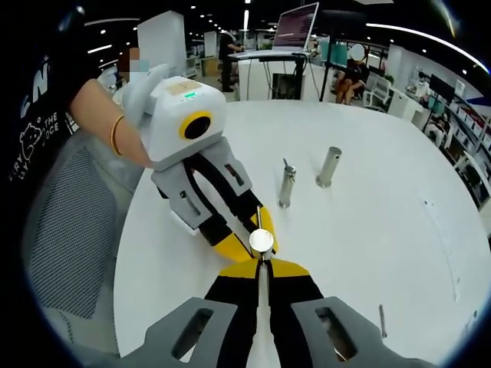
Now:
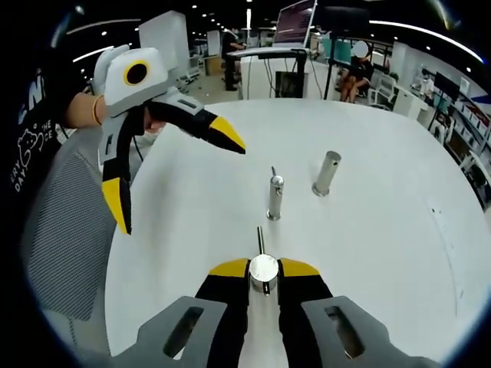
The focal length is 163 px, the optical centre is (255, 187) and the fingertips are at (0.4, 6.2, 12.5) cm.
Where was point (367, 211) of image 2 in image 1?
[366, 201]
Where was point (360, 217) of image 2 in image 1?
[360, 207]
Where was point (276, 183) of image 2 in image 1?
[290, 171]
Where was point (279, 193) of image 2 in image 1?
[292, 180]
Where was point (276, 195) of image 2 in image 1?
[290, 182]
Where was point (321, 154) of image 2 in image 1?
[324, 149]
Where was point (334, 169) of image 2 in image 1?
[336, 162]
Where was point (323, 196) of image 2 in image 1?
[325, 188]
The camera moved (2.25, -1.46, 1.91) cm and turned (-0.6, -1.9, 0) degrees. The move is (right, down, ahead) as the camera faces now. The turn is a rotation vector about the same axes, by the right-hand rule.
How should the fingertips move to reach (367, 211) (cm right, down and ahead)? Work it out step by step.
Same point in image 1: (366, 201)
Lens distortion: too large to triangulate
Depth by eye ≈ 19.7 cm
Right of the camera ≈ 16.3 cm
Down from the camera ≈ 3.6 cm
From the fingertips = (right, down, depth) − fingertips = (16.3, 3.6, 19.7) − (0.4, 6.2, 12.5) = (15.9, -2.6, 7.2) cm
Between the fingers? no
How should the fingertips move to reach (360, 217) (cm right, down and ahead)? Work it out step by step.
Same point in image 1: (360, 207)
Lens distortion: too large to triangulate
Depth by eye ≈ 19.2 cm
Right of the camera ≈ 14.8 cm
Down from the camera ≈ 4.3 cm
From the fingertips = (right, down, depth) − fingertips = (14.8, 4.3, 19.2) − (0.4, 6.2, 12.5) = (14.4, -1.9, 6.7) cm
Between the fingers? no
